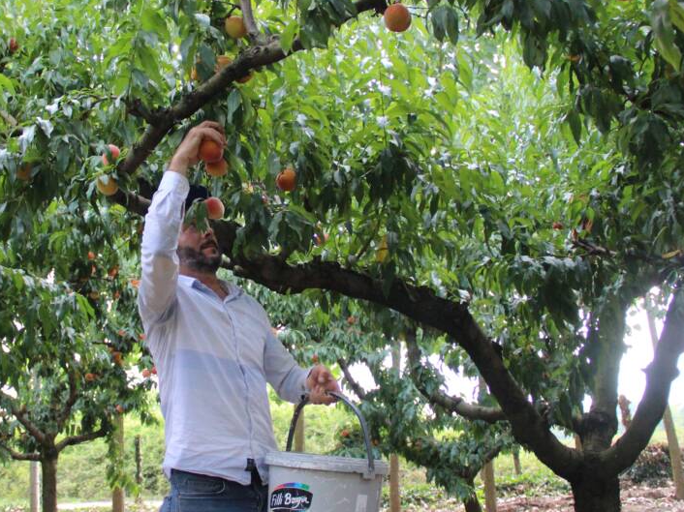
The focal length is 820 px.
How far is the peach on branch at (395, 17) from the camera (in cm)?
268.6
